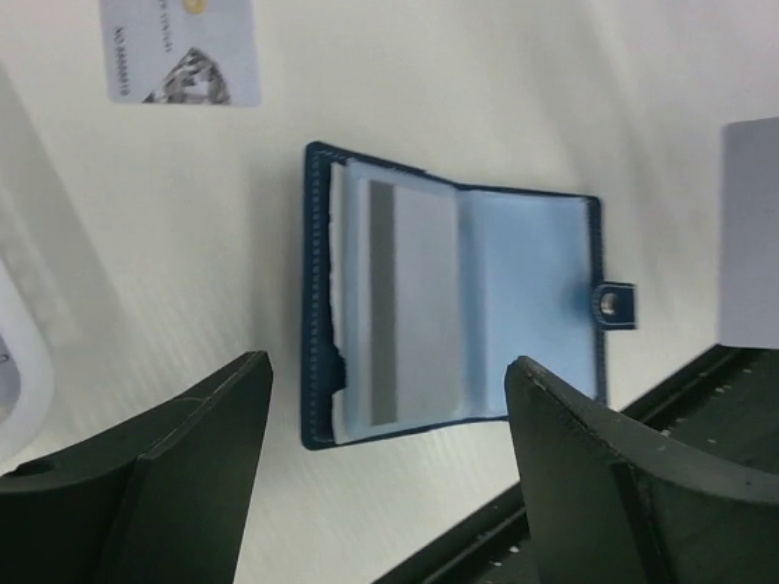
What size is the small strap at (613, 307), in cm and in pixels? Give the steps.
True size ~ 2.1 cm
Endpoints: (613, 282), (613, 329)
Size in pixels = 329 - 282 = 47 px
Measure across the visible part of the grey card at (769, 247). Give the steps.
True size ~ 8.1 cm
Endpoints: (769, 119), (769, 348)
Size in pixels = 348 - 119 = 229 px
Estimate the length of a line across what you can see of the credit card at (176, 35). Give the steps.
True size ~ 5.3 cm
Endpoints: (104, 35), (252, 35)
Size in pixels = 252 - 104 = 148 px
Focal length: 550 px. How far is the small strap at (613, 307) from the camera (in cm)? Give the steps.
Distance = focal length * true size / size in pixels = 550 * 2.1 / 47 = 24.6 cm
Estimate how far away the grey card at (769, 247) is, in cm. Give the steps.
Distance = focal length * true size / size in pixels = 550 * 8.1 / 229 = 19.5 cm
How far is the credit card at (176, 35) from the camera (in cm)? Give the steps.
Distance = focal length * true size / size in pixels = 550 * 5.3 / 148 = 19.7 cm
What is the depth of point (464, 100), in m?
0.24
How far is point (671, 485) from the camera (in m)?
0.07
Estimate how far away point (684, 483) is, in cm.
6.6
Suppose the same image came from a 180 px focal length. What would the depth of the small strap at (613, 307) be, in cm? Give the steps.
Distance = focal length * true size / size in pixels = 180 * 2.1 / 47 = 8.0 cm
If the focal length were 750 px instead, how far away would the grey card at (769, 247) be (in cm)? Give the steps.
Distance = focal length * true size / size in pixels = 750 * 8.1 / 229 = 26.5 cm
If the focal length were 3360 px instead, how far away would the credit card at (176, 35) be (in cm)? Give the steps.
Distance = focal length * true size / size in pixels = 3360 * 5.3 / 148 = 120.3 cm
